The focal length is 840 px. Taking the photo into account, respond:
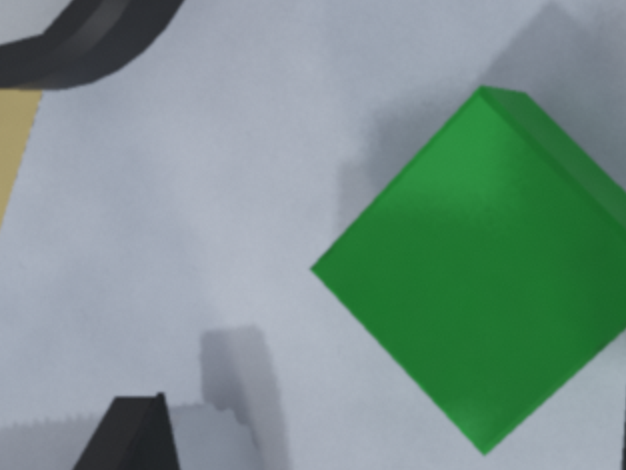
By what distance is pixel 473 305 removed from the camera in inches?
5.06

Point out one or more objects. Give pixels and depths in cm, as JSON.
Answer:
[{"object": "block", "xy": [499, 265], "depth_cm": 12.6}]

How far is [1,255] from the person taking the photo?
21.9 cm

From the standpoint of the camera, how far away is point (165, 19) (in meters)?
0.189

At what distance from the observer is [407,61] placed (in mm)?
170

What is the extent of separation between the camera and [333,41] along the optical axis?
0.176m
